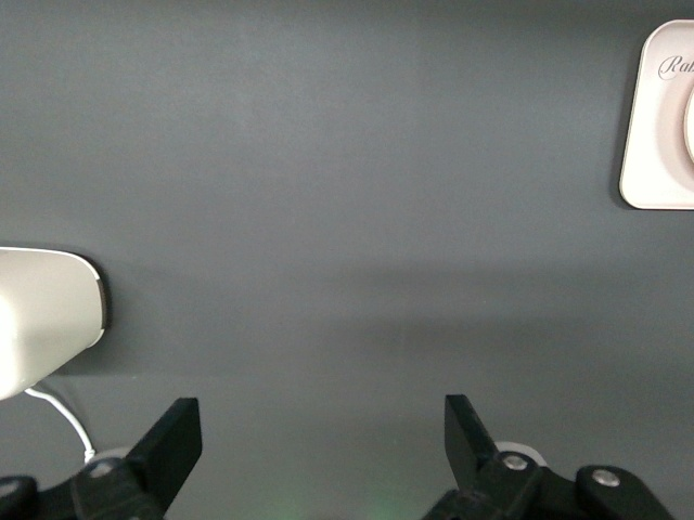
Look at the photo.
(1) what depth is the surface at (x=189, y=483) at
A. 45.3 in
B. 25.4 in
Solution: B.
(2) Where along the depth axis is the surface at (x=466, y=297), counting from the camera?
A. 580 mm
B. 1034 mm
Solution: A.
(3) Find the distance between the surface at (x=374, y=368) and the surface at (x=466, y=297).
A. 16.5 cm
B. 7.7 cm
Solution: A.
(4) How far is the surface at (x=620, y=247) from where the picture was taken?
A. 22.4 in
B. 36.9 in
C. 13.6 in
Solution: A.
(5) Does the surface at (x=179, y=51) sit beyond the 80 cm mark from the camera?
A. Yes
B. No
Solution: B.
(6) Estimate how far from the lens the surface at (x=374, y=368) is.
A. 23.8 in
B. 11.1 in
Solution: A.
